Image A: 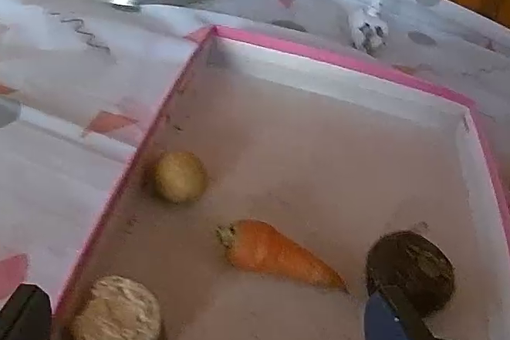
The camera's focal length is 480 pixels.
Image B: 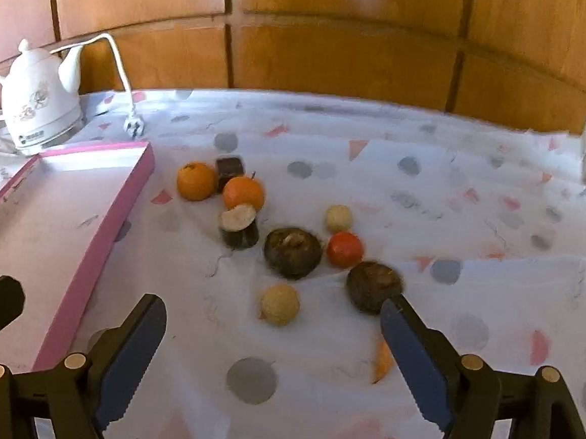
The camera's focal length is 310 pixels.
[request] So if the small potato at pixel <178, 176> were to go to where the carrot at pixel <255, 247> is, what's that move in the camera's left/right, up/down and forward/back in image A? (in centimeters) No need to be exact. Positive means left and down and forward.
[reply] (-3, 3, -2)
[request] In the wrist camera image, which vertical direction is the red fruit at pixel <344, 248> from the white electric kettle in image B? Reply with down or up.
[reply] down
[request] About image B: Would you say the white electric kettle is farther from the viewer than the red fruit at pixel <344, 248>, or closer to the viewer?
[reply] farther
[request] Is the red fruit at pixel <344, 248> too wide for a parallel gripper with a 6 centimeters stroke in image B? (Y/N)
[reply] N
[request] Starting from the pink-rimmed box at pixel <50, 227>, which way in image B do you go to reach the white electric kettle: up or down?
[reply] up
